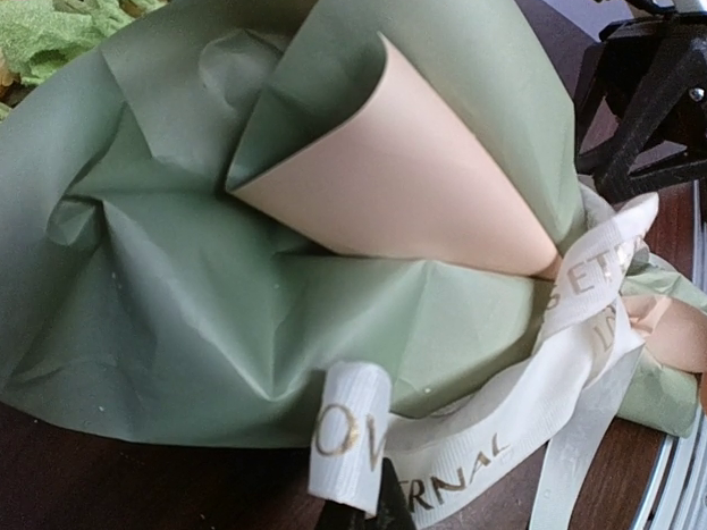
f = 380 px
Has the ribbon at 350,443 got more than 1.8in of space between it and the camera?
Yes.
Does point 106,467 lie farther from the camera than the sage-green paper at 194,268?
Yes.
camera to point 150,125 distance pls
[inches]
About 2.9in.
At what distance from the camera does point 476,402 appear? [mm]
About 96mm.
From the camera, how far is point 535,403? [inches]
About 3.7in.
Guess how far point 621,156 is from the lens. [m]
About 0.123m.
